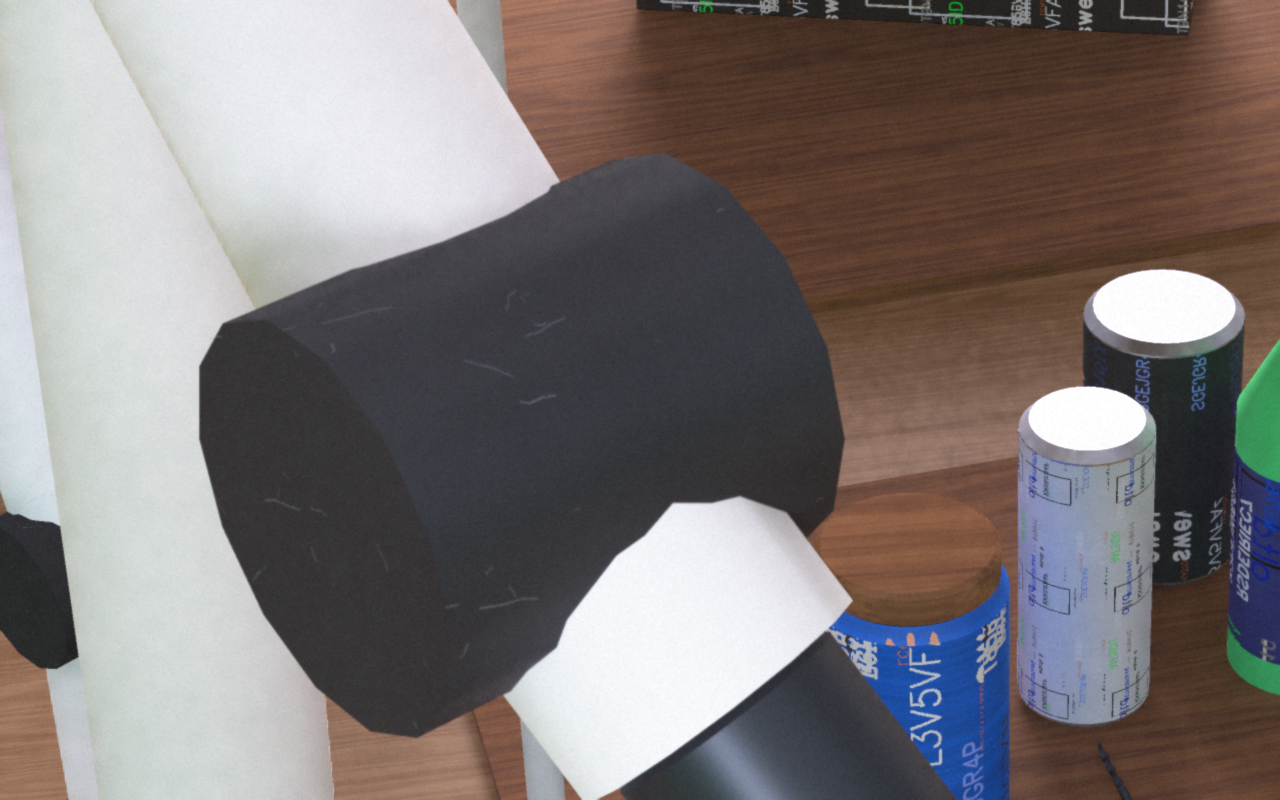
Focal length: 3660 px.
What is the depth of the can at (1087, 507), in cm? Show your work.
Physical span ≈ 14.0 cm
Endpoints: (1087, 387), (1087, 727)
Apparent span = 727 - 387 = 340 px
Depth = focal length * physical span / apparent span = 3660 * 14.0 / 340 = 150.7 cm
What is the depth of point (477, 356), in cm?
73.2
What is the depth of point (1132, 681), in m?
1.464
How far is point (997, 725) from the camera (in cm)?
137.3
